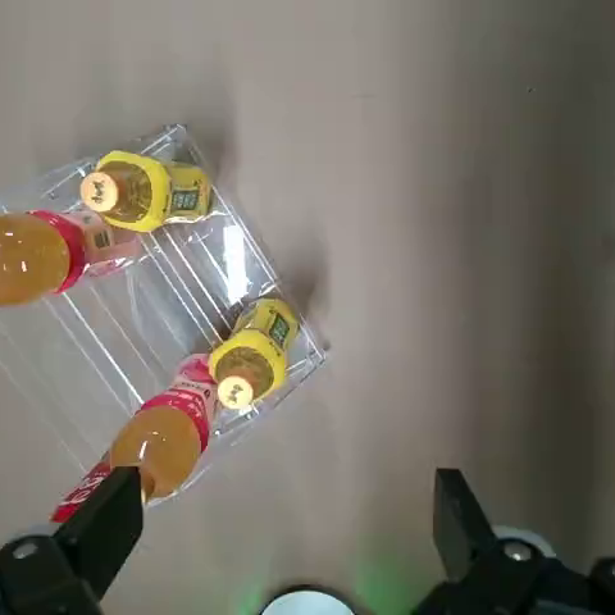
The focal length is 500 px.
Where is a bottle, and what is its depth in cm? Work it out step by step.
Position in the image: (247, 365)
Opposite edges: (231, 336), (283, 377)
Span in pixels = sqrt((283 - 231)^2 + (377 - 336)^2) = 66 px
Real span ≈ 5.8 cm
Distance from the camera = focal length * real span / span in pixels = 500 * 5.8 / 66 = 43.9 cm
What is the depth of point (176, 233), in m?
0.577
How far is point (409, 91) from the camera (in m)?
0.532
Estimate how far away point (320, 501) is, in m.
0.656
